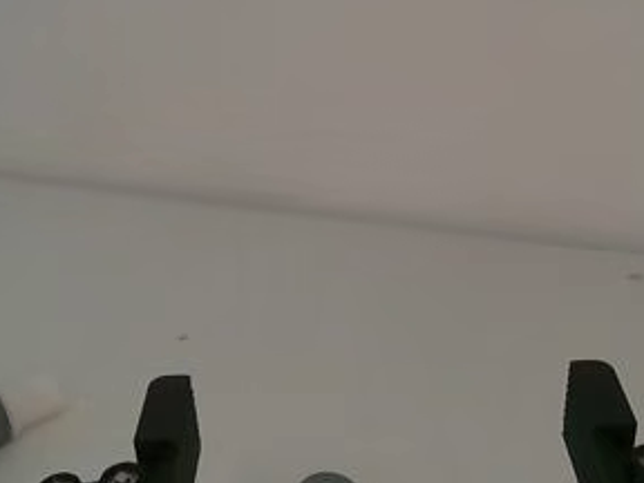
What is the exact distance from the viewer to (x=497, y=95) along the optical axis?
546mm

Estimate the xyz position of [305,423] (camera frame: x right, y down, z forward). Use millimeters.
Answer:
(-7, 83, 405)

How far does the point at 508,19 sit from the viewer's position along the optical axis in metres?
0.519

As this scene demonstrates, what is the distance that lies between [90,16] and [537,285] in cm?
33.6

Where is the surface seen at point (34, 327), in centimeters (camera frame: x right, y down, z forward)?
(-15.0, 4.5, 46.5)

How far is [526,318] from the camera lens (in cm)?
48.6

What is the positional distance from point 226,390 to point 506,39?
10.62 inches

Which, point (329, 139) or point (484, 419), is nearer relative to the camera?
point (484, 419)

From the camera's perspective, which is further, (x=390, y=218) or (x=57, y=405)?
(x=390, y=218)

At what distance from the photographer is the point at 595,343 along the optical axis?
0.472 meters

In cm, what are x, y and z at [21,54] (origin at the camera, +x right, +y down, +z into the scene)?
(-20.7, -12.9, 60.6)

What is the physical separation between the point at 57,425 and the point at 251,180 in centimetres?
25.8

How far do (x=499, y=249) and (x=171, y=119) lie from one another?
9.44 inches

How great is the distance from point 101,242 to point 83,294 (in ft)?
0.189

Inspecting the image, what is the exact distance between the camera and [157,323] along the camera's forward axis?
467mm

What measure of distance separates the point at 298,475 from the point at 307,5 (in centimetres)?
29.7

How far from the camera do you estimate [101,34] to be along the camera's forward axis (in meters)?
0.586

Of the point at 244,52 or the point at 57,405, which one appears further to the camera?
the point at 244,52

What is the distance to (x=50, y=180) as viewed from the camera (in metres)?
0.621

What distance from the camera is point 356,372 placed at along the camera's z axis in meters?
0.439

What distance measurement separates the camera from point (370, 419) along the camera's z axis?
40.9 cm
